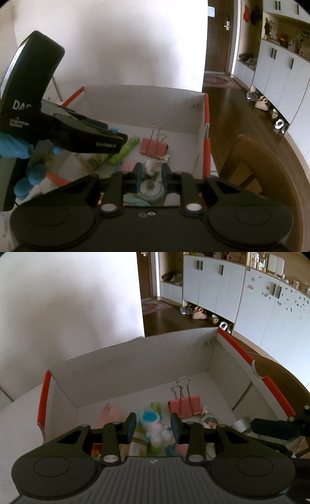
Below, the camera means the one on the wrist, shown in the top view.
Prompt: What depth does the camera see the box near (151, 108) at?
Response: 29.2 centimetres

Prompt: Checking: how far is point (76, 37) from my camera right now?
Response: 77.1 centimetres

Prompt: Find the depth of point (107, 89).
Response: 28.6 centimetres

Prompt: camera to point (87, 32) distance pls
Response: 76.1 centimetres

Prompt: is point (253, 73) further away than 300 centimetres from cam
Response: No

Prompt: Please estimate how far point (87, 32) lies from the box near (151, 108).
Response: 92.2 centimetres

